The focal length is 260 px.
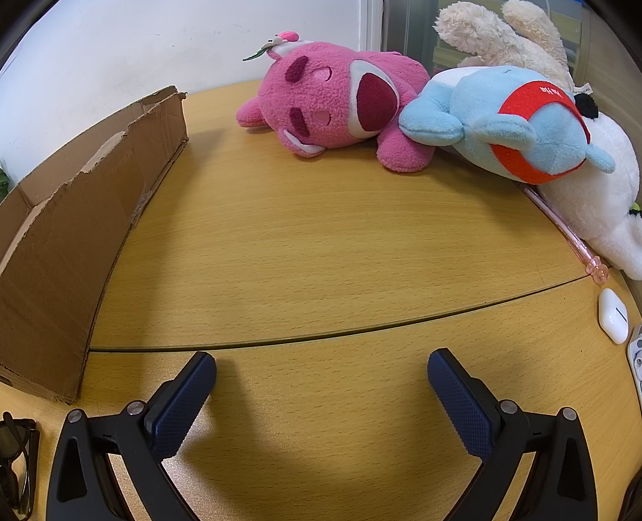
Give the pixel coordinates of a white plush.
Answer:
[603,206]

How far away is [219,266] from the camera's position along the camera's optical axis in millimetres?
149

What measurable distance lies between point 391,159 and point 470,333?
0.15 m

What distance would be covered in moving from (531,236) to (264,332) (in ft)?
0.75

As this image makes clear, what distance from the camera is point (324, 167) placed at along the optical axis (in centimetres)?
21.7

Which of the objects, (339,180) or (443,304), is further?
(339,180)

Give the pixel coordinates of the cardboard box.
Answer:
(70, 238)

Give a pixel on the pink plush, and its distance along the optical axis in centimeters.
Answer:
[341, 110], 18.2 centimeters

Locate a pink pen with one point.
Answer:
[569, 234]

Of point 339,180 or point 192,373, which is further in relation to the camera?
point 339,180

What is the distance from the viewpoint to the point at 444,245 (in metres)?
0.16

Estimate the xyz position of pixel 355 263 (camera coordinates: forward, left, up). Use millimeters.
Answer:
(150, -20, -2)

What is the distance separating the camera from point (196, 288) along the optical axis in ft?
0.46

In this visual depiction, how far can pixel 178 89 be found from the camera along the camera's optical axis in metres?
0.56

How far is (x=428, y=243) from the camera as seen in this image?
162 millimetres

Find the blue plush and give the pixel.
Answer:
(515, 126)

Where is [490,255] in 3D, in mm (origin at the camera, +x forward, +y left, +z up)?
(157, -122, 5)

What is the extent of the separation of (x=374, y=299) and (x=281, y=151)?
18.1cm

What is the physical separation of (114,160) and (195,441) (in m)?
0.20

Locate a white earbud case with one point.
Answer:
[613, 316]

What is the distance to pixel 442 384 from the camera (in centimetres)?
9.0

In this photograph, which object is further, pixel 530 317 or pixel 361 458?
pixel 530 317

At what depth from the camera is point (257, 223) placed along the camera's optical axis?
172mm
